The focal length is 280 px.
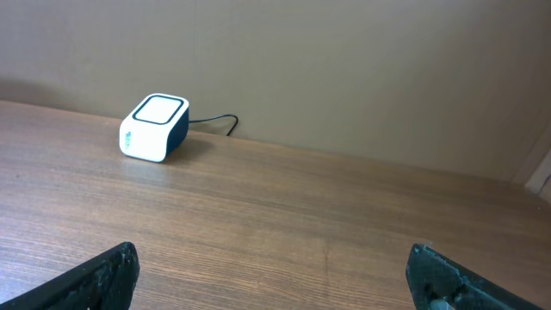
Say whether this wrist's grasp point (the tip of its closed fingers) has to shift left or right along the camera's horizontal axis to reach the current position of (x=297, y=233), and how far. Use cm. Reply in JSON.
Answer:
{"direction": "right", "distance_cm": 3.3}

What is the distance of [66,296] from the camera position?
0.209ft

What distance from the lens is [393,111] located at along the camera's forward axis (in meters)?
0.596

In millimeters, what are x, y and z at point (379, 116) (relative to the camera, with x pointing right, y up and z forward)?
(230, 81, 603)

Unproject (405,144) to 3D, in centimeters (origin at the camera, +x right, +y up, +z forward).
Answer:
(29.9, 2.2, 62.5)

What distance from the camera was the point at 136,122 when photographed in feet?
1.577

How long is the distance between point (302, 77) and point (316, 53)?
0.054 m

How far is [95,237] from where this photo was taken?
1.050ft

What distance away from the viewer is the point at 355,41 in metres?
0.544

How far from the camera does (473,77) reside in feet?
1.821

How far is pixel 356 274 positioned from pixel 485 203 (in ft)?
1.222

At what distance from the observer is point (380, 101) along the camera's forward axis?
58.9cm

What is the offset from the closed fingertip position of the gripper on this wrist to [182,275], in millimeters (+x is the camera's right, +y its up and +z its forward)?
(-95, -93, 197)

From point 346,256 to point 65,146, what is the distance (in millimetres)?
506

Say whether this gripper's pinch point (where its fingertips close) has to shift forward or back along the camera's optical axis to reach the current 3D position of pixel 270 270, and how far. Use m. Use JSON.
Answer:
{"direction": "forward", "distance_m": 0.220}

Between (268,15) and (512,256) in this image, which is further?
(268,15)

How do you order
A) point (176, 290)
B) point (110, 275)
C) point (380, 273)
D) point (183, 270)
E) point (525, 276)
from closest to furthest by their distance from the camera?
1. point (110, 275)
2. point (176, 290)
3. point (183, 270)
4. point (380, 273)
5. point (525, 276)

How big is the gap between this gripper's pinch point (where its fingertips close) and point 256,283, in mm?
228

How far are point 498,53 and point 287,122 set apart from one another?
430 mm

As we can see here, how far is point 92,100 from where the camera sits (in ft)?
2.092

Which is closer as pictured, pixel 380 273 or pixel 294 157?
pixel 380 273

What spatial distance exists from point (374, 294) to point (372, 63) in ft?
1.411

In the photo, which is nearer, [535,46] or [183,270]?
[183,270]

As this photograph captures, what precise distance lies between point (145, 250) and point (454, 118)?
627mm

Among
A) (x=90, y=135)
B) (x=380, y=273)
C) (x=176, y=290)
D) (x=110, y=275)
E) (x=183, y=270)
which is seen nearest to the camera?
(x=110, y=275)

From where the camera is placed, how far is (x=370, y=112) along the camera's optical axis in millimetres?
601

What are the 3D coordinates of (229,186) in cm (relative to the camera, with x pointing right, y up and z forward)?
(-7.1, -5.3, 45.6)
